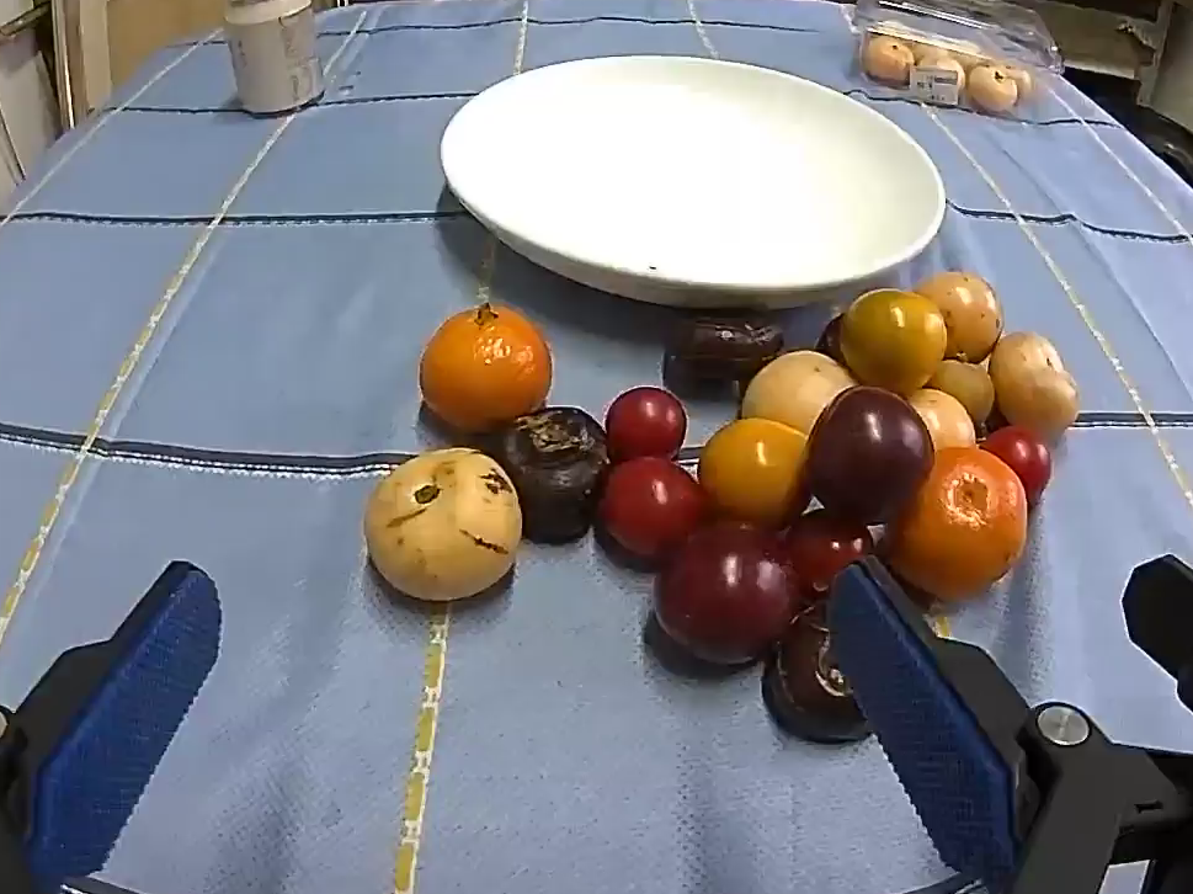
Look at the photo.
- When the dark fruit located at (868, 467) and the round tan-yellow fruit located at (445, 522) are slid together sideways, which edge of the dark fruit located at (868, 467) makes contact, right or left?
- Left
- If a hand at the photo's centre retreats from the dark fruit located at (868, 467), does it go right or left?
- Left
